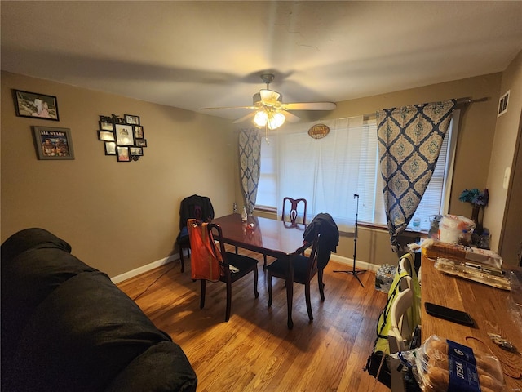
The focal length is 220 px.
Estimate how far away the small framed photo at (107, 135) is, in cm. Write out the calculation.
Edge pixels: (98, 136), (114, 137)
Actual size ≈ 18.7 cm
Apparent size = √((114 − 98)² + (137 − 136)²) = 16 px
Depth = focal length × actual size ÷ apparent size = 220 × 18.7 ÷ 16 = 257.1 cm
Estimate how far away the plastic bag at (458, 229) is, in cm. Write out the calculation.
Edge pixels: (438, 229), (474, 229)
Actual size ≈ 30.4 cm
Apparent size = 474 − 438 = 36 px
Depth = focal length × actual size ÷ apparent size = 220 × 30.4 ÷ 36 = 185.8 cm
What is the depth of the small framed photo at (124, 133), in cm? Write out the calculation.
Edge pixels: (124, 124), (124, 146)
Actual size ≈ 25.9 cm
Apparent size = 146 − 124 = 22 px
Depth = focal length × actual size ÷ apparent size = 220 × 25.9 ÷ 22 = 259.0 cm
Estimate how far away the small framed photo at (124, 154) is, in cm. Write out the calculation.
Edge pixels: (123, 146), (123, 162)
Actual size ≈ 18.7 cm
Apparent size = 162 − 146 = 16 px
Depth = focal length × actual size ÷ apparent size = 220 × 18.7 ÷ 16 = 257.1 cm
